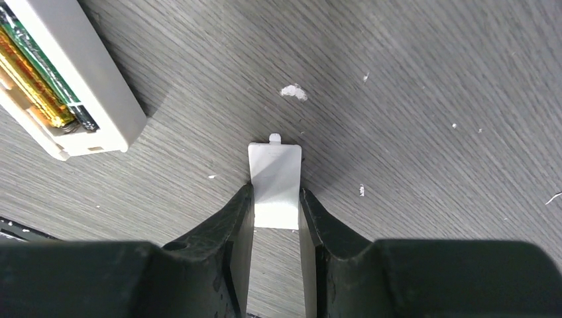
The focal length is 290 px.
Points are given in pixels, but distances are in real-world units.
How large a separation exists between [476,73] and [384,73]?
0.03 meters

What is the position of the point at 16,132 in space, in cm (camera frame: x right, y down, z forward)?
(-12.4, -1.3, 13.2)

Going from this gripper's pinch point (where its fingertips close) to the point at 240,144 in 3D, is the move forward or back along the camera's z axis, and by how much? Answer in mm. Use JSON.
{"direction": "back", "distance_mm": 19}

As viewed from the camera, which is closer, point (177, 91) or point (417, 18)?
point (417, 18)

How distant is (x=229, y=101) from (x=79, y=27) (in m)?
0.05

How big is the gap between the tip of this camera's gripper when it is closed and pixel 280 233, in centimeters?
3.8

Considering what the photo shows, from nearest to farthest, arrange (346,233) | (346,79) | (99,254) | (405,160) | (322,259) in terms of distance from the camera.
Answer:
1. (99,254)
2. (322,259)
3. (346,233)
4. (346,79)
5. (405,160)

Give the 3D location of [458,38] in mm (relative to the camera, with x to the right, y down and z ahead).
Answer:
(59, -41, 95)

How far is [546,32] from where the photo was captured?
0.303 ft

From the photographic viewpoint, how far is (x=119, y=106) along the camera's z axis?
0.10 metres

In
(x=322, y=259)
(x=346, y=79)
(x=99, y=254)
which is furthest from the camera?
(x=346, y=79)

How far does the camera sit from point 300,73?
0.348 feet

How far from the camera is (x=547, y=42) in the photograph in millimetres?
94

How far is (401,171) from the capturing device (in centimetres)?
13.6

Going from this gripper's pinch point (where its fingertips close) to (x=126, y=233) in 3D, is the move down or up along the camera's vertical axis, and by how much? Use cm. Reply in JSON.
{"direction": "down", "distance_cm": 3.1}

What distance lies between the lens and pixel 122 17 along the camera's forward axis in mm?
96

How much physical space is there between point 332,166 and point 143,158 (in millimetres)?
91

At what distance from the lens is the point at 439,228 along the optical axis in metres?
0.17

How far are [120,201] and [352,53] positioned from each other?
14.6cm

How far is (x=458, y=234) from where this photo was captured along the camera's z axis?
168 mm

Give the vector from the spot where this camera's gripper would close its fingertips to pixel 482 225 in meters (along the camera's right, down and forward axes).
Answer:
(0.117, 0.020, 0.011)

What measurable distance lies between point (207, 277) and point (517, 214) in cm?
17.4

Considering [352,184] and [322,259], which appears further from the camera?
[352,184]

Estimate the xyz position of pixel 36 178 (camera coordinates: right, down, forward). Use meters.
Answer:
(-0.133, 0.010, 0.153)

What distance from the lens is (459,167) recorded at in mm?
133

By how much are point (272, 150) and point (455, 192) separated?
3.78 inches
